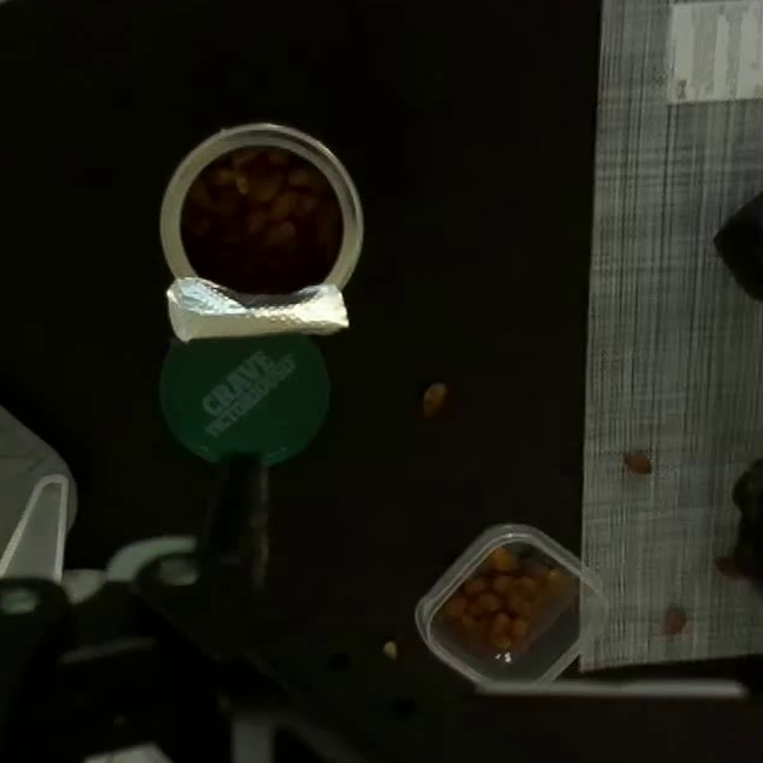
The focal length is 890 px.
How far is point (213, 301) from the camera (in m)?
0.37
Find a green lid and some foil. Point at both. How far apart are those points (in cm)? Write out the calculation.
Green lid: at (243, 386), depth ~ 46.4 cm
Foil: at (215, 310), depth ~ 36.8 cm
Offset across the image ~ 3.1 cm
Depth offset = 46.4 - 36.8 = 9.6 cm
Distance = sqrt(offset across the image**2 + depth offset**2) = sqrt(3.1**2 + 9.6**2) = 10.1 cm
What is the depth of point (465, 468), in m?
0.49
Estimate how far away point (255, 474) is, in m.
0.15
